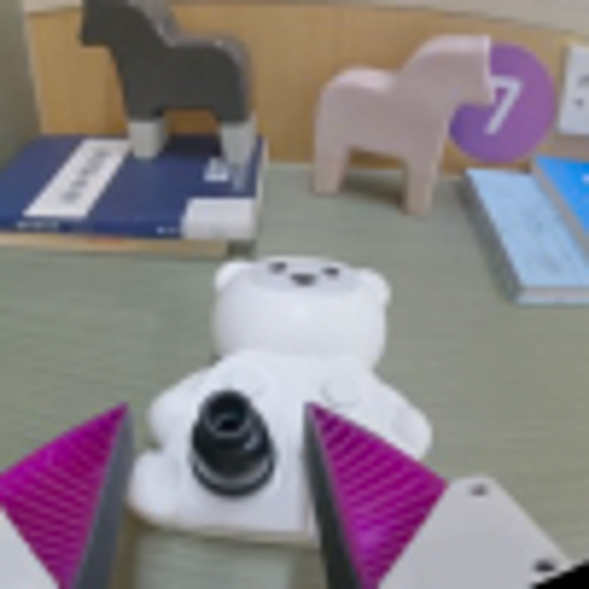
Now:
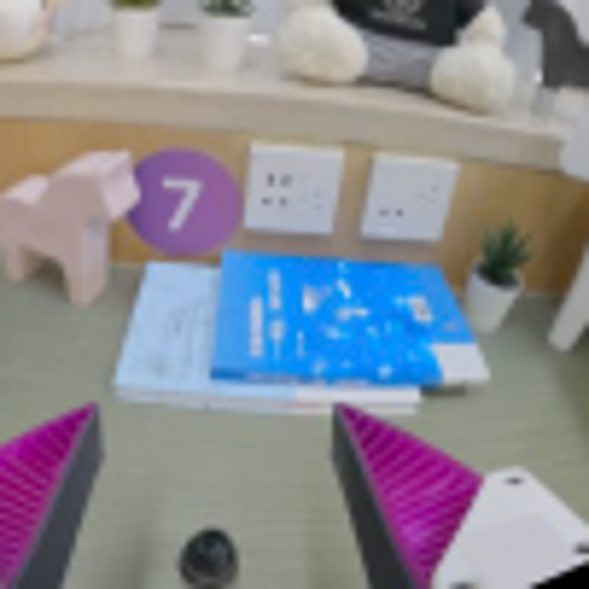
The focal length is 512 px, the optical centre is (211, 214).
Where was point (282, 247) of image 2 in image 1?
[582, 153]
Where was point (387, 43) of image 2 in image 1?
out of view
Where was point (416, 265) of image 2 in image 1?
out of view
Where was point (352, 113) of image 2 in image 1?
out of view
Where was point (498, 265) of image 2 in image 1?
out of view
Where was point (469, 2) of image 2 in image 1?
out of view
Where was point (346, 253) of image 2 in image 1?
out of view
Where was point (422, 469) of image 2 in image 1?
on the gripper
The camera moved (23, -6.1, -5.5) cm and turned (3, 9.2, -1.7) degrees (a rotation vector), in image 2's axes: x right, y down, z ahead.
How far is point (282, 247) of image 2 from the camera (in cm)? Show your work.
Match in image 1: (582, 153)
Lens distortion: too large to triangulate
Estimated depth ≈ 51.7 cm
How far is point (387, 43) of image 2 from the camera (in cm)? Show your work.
Match in image 1: out of view, so can't triangulate
Estimated depth ≈ 48.3 cm
